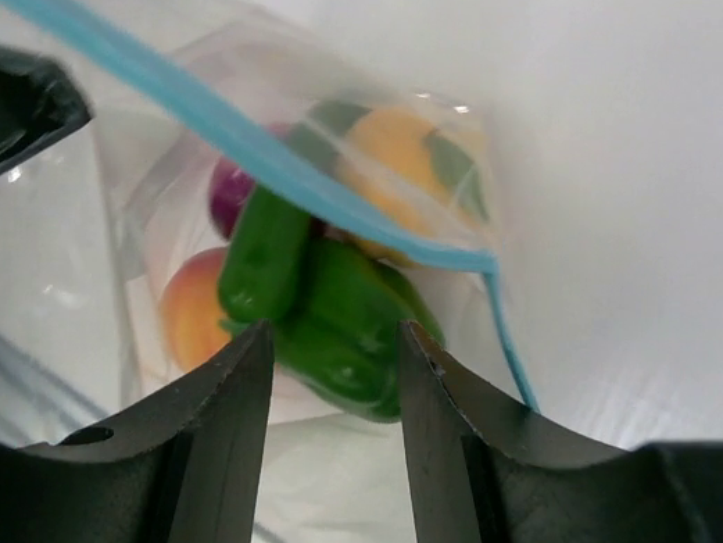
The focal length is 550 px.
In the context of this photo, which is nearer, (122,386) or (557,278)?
(557,278)

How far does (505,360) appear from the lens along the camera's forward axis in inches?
11.95

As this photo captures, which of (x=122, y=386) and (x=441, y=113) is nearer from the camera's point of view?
(x=441, y=113)

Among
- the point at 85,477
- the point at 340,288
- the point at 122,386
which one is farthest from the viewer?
the point at 122,386

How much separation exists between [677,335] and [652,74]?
14.5cm

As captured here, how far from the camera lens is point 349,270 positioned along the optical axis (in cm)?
23.5

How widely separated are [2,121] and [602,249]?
0.283 metres

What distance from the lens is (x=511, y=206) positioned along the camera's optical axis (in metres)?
0.314

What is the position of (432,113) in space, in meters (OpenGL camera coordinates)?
(0.043, 0.096, -0.327)

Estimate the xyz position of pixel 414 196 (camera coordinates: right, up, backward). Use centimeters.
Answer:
(2.5, 3.5, -25.6)

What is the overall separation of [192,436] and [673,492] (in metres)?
0.059

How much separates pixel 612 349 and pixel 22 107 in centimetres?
28.5

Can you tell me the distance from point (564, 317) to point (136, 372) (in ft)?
0.891

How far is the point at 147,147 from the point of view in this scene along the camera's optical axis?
379mm

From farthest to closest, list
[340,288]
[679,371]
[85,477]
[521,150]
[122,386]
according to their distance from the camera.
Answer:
[122,386] > [521,150] > [679,371] > [340,288] > [85,477]

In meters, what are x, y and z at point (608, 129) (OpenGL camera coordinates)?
(0.139, 0.080, -0.306)

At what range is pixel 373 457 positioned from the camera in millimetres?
317

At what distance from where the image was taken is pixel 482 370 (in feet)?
1.003

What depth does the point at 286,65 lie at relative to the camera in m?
0.358

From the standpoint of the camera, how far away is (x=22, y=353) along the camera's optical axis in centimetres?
38.4

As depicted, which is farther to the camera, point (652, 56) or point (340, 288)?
point (652, 56)

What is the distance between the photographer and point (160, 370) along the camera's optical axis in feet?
1.166

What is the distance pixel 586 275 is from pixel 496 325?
5.6 cm
